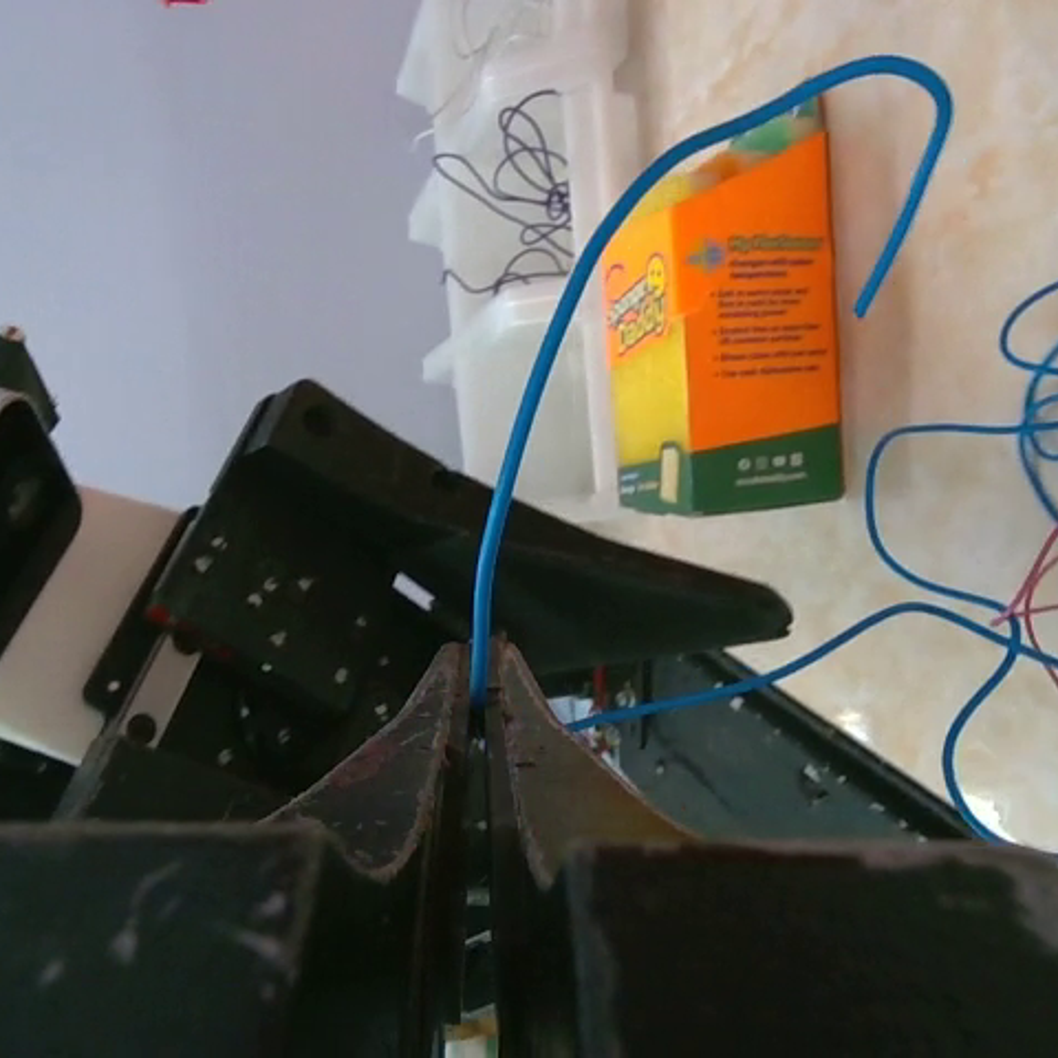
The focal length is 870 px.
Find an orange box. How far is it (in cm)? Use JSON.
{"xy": [717, 274], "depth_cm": 31.2}
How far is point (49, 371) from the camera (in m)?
0.770
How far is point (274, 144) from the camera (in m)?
0.779
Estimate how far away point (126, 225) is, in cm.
76.2
